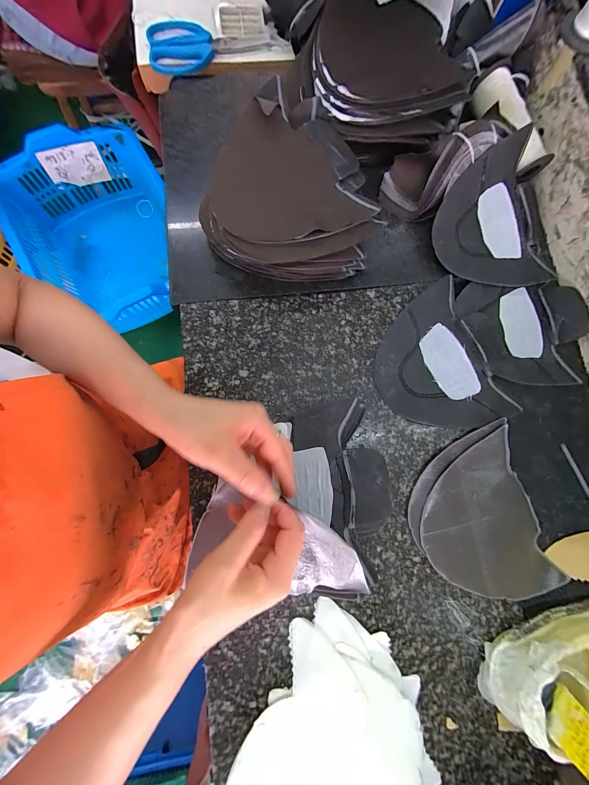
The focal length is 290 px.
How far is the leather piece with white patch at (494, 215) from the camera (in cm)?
36.2
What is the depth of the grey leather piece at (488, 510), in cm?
32.1
